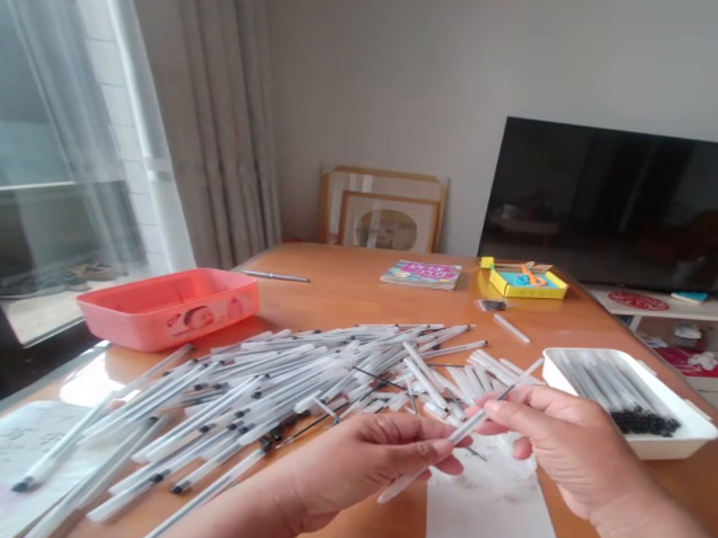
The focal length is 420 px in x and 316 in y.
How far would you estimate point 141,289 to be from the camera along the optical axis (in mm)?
718

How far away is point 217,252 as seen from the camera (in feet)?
4.36

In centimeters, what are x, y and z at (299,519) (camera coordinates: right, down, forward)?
(-3.7, 20.2, 24.0)

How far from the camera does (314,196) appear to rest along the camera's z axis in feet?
6.35

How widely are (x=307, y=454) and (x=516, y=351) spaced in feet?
1.41

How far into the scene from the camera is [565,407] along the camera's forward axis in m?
0.26

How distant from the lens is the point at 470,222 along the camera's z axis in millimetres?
1659

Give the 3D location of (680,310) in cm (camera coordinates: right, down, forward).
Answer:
(141.3, 22.5, 158.9)

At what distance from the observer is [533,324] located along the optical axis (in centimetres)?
70.7

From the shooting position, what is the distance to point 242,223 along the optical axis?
4.475ft

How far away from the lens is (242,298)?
68.4 centimetres

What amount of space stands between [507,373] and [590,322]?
0.33m

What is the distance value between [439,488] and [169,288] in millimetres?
587

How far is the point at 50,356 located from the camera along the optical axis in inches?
41.35

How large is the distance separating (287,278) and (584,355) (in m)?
0.65

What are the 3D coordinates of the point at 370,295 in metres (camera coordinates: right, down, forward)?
(0.028, 0.073, 0.866)

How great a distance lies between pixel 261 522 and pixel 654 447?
0.36 meters
